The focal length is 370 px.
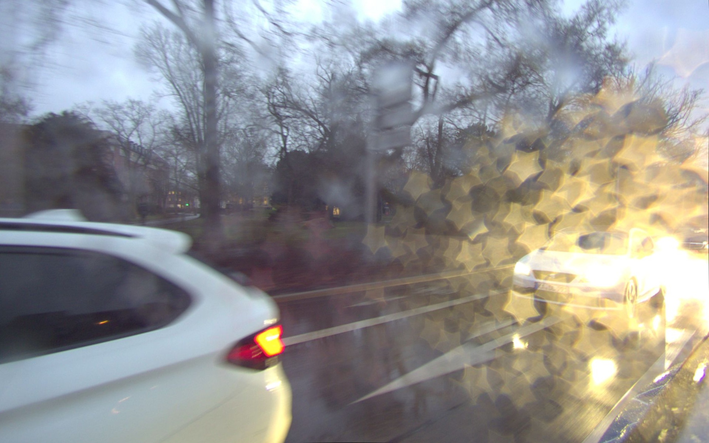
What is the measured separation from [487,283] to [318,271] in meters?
7.43

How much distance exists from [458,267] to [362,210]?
42.6 meters

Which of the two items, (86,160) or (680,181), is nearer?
(86,160)

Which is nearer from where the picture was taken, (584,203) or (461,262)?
(461,262)

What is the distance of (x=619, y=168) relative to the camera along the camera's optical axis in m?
26.3

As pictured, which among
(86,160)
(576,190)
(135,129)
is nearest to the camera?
(576,190)

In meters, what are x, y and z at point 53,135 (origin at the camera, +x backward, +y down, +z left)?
(-33.87, -7.30, 27.38)

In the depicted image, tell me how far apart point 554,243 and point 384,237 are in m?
7.97

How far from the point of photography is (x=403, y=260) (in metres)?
9.40

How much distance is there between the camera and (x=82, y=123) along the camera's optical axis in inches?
1373

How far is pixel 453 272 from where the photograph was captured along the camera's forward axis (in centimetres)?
1007

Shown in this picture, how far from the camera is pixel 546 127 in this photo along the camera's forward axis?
81.3ft

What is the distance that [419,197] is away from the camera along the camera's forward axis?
14495mm

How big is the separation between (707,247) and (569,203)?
9540 mm

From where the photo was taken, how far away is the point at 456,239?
12340mm

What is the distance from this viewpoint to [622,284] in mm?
5568

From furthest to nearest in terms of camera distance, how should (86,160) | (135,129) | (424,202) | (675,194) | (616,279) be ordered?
1. (135,129)
2. (675,194)
3. (86,160)
4. (424,202)
5. (616,279)

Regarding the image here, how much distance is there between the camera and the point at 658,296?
7.43 meters

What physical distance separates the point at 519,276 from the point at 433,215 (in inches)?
285

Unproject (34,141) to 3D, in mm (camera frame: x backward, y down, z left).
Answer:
(-31956, -6321, 27443)

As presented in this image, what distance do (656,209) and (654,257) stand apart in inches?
1395

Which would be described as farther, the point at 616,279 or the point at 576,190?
the point at 576,190

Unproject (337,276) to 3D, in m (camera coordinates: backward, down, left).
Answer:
(-8.45, 1.31, 0.28)
